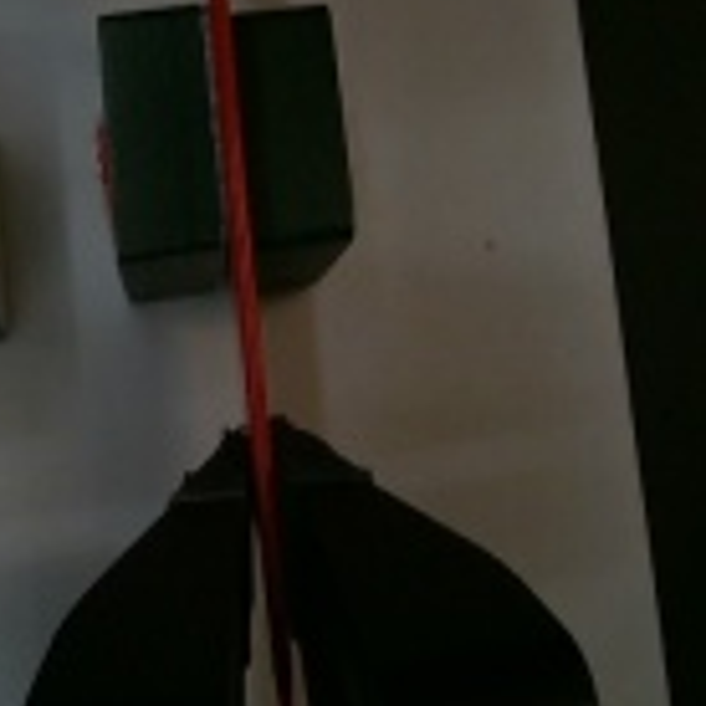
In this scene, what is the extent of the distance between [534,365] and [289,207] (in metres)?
0.070

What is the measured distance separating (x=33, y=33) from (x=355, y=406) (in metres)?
0.089

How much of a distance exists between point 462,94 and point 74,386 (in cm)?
9.7

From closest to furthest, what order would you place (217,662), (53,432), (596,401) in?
(217,662), (53,432), (596,401)

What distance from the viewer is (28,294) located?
0.151 meters

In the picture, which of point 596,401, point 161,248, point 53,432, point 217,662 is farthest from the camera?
point 596,401

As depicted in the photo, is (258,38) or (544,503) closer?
(258,38)

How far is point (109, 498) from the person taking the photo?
15.0 cm

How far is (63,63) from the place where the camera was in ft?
0.520

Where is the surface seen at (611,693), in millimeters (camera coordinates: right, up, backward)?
(53, -53, -170)

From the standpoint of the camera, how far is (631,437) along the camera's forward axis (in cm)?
17.8

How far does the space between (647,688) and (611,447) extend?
3.8 cm

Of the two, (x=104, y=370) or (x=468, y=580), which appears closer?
(x=468, y=580)

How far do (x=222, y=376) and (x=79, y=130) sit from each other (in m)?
0.049

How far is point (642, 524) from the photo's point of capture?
176 millimetres

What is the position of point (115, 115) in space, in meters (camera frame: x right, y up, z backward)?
(-0.039, 0.029, -0.125)

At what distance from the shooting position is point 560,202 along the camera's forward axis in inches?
7.13

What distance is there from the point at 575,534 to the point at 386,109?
0.079 meters

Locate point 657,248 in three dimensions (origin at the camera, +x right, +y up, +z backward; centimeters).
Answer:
(6.7, 1.8, -18.5)

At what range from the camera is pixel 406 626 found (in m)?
0.083

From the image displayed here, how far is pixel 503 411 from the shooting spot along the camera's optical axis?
0.564ft

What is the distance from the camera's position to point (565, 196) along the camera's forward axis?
18.1cm

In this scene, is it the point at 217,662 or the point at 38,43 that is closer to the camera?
the point at 217,662
